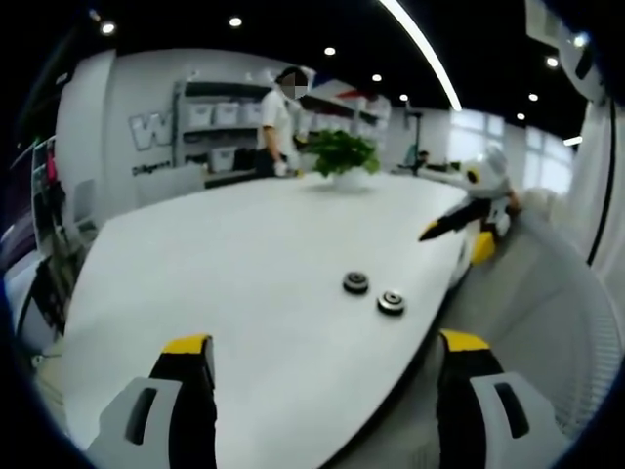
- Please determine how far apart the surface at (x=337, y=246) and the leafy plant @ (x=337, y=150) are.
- roughly 59.5 centimetres
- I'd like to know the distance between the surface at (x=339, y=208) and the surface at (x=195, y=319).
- roughly 57.9 centimetres
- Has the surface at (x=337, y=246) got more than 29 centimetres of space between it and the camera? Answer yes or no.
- yes
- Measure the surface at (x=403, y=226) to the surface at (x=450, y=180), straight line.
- 284.3 centimetres
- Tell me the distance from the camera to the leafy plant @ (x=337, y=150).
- Around 88.2 centimetres.
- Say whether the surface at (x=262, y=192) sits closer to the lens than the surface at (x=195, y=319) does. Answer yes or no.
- no
